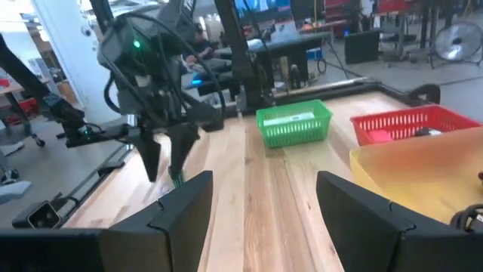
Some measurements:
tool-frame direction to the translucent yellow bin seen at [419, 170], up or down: down
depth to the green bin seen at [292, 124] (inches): 19.4
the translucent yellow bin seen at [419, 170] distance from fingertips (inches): 13.1
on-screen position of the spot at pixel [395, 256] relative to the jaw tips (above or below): below
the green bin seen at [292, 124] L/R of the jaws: right
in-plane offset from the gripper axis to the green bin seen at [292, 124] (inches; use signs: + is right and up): 3.5, -3.6
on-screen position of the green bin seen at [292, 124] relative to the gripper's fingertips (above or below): above
